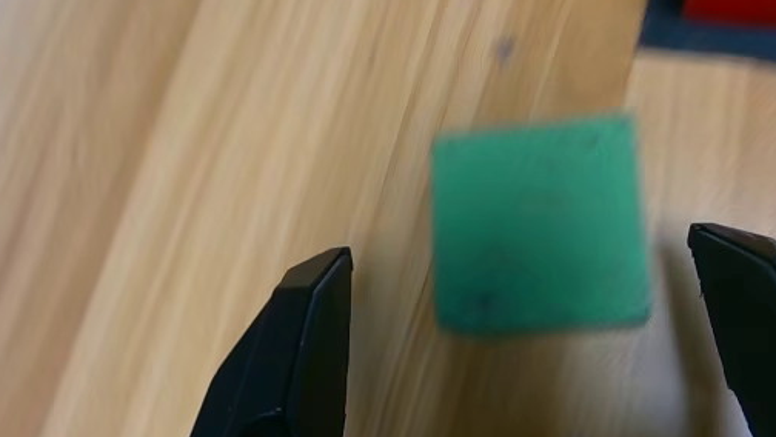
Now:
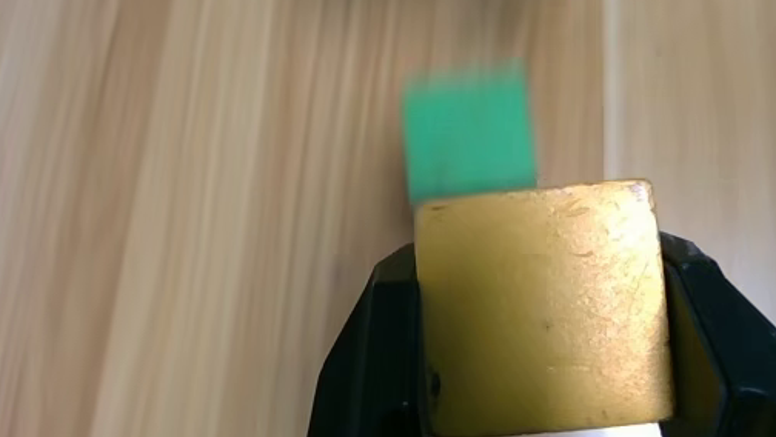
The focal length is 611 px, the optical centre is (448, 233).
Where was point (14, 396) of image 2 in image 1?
[61, 164]
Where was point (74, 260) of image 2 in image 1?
[164, 1]
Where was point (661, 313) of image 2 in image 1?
moved
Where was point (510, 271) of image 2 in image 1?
moved
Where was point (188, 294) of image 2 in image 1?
[304, 58]
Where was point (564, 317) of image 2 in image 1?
moved
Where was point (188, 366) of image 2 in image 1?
[287, 157]
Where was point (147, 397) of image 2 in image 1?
[224, 191]
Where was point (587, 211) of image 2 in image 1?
moved
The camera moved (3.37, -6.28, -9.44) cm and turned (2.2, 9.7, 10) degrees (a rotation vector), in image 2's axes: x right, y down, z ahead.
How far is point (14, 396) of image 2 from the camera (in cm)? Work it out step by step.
Match in image 1: (61, 164)
Lens distortion: small
With the camera's turn undone = (61, 164) rotated by (-2.2, -9.7, -10) degrees = (-107, 267)
Parallax in y = 267 - 396 = -129 px
Pixels from centre = 267 - 233 = 34 px
Depth = (focal length · move down - pixels from centre · move ahead) / parallax = (611 · (-6.28) - 34 · (-9.44)) / (-129) = (-3837.08 - (-320.96)) / (-129) = -3516.12 / (-129) = 27.3 cm
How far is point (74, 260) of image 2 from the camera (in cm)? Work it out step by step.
Match in image 1: (164, 1)
Lens distortion: small
With the camera's turn undone = (164, 1) rotated by (-2.2, -9.7, -10) degrees = (-8, 71)
Parallax in y = 71 - 260 = -189 px
Pixels from centre = 71 - 233 = -162 px
Depth = (focal length · move down - pixels from centre · move ahead) / parallax = (611 · (-6.28) - (-162) · (-9.44)) / (-189) = (-3837.08 - 1529.28) / (-189) = -5366.36 / (-189) = 28.4 cm
